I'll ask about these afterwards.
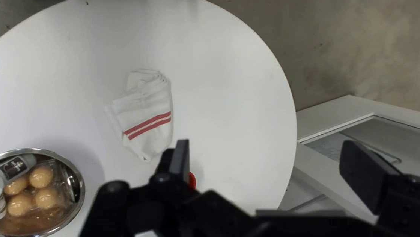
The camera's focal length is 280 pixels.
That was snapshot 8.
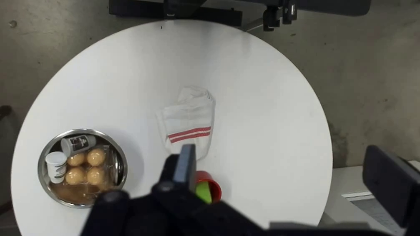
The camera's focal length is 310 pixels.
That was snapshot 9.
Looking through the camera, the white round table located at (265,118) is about 89.3 cm away.
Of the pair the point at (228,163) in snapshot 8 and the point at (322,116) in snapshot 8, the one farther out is the point at (322,116) in snapshot 8.
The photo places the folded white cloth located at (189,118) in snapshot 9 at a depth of 85.4 cm.
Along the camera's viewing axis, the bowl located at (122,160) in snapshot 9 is 77.2 cm out.
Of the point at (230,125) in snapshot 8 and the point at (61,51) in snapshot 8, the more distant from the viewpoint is the point at (230,125) in snapshot 8.
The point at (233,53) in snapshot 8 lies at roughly 71.9 cm from the camera.
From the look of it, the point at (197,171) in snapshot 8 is 77.4 cm from the camera.
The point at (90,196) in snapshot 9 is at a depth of 78.9 cm.
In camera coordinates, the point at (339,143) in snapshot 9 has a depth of 180.0 cm.
